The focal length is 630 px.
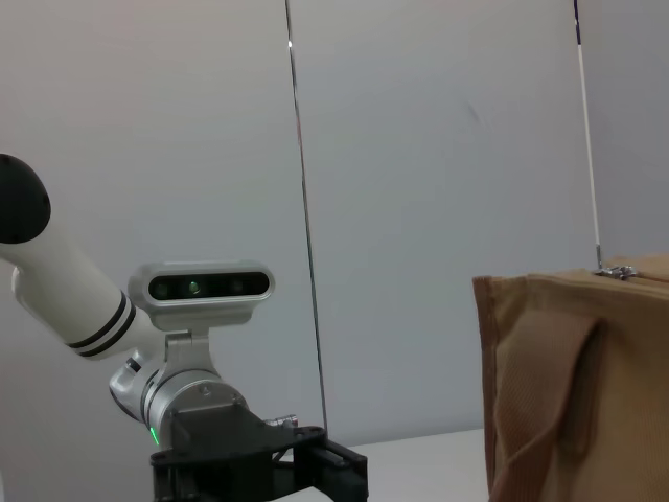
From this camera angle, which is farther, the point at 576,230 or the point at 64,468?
the point at 576,230

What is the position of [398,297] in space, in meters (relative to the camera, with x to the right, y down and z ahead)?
(0.075, 0.059, 0.831)

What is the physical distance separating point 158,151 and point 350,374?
0.37m

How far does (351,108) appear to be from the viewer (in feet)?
2.70

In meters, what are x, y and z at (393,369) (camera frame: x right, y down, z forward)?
(0.068, 0.154, 0.831)

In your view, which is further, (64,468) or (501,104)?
(501,104)

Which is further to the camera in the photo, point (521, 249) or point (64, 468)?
point (521, 249)

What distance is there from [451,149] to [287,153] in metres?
0.22

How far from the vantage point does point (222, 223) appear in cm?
79.2

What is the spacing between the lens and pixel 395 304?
0.83m

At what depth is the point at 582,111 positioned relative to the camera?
34.23 inches

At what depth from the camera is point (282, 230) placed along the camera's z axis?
80.4 centimetres

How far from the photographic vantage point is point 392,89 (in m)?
0.83

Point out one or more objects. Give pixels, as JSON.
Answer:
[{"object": "bag", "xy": [575, 388]}]

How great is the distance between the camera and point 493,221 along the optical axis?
2.795 feet

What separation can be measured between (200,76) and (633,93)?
0.54 m

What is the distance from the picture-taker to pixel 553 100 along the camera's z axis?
0.86 meters

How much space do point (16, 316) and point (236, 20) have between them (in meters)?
0.44
